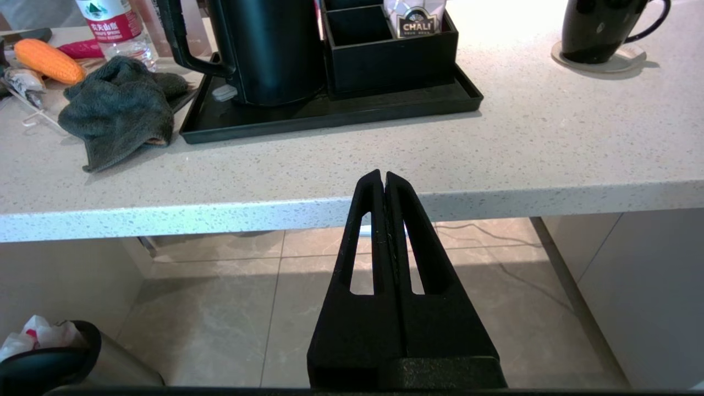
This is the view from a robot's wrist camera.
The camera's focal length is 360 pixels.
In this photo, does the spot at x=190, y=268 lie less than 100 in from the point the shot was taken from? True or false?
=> True.
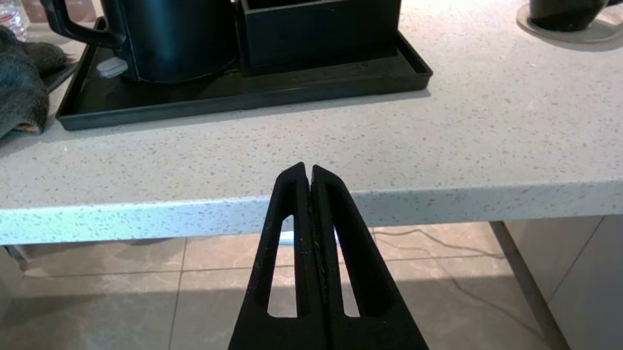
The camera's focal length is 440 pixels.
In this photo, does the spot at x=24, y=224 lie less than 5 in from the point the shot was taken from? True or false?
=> False.
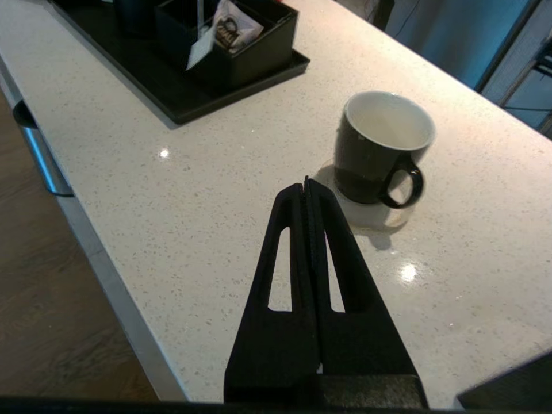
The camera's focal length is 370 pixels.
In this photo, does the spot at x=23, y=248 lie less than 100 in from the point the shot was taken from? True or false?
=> True.
